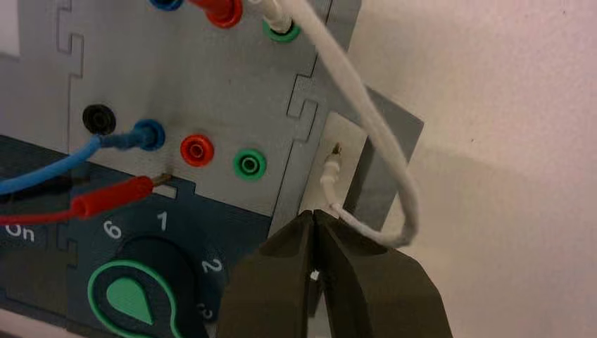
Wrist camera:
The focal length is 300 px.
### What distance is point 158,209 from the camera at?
The camera is 14.0 cm from point 158,209.

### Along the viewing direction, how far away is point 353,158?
12.1 cm, roughly.

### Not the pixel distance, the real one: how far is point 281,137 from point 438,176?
Roughly 7.8 cm in a straight line.

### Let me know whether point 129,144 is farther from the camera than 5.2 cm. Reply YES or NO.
YES

